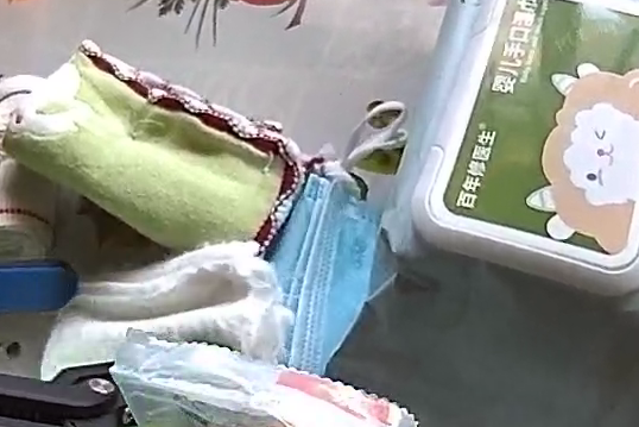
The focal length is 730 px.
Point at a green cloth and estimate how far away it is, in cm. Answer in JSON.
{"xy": [175, 176], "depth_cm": 24.1}
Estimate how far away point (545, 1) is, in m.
0.195
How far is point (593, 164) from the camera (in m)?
0.174
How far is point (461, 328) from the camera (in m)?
0.191
